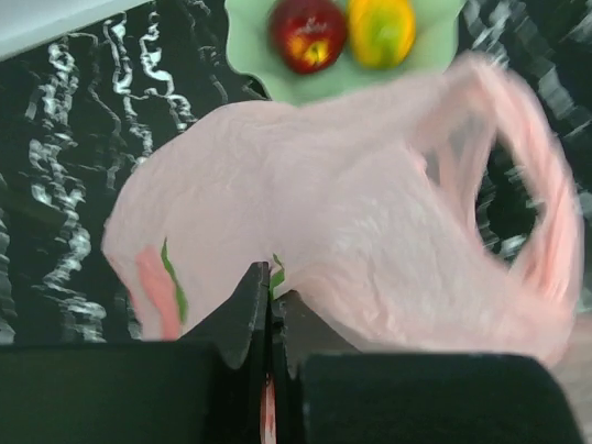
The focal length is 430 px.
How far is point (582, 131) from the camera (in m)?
0.41
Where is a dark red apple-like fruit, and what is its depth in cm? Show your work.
Position in the image: (308, 32)
Edges: (277, 1), (336, 60)
Size in the image = sqrt((336 - 277)^2 + (60 - 1)^2) = 83 px
Physical size ≈ 8.0 cm
Distance = focal length * physical size / size in the image = 430 * 8.0 / 83 = 41.4 cm
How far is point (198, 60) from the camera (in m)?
0.48
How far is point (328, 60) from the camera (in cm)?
41.8
